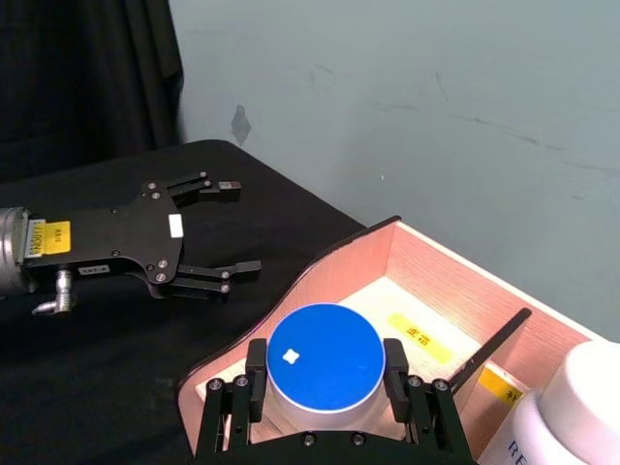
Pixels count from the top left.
- How do the spot at pixel (176, 125) and the box near (362, 273) compare, which is closer to the camera?
- The box near (362, 273)
- Checking: how far is the spot at pixel (358, 331) from the box near (362, 273)? Round it. Say it as you would aloud.
- Fourteen centimetres
- What distance separates the spot at pixel (358, 331) from the camera? Round it. Say it as you would aloud.
- Fifteen centimetres
- quick q: the spot at pixel (131, 71) under 34 centimetres from the cam?
- No
- At what distance from the camera does the spot at pixel (313, 173) appear? Round it. Say it as you would aloud.
- Fifty-nine centimetres
- Need depth of the spot at pixel (559, 394) from the camera. Round it. Say it as you would aloud.
- Thirteen centimetres
- The spot at pixel (124, 265) and the spot at pixel (130, 42): which of them is farther from the lens?
- The spot at pixel (130, 42)
- Give the 3D distance separating the spot at pixel (176, 125) and the spot at pixel (124, 265). Round it. Say it as you would aloud.
- Seventy-seven centimetres
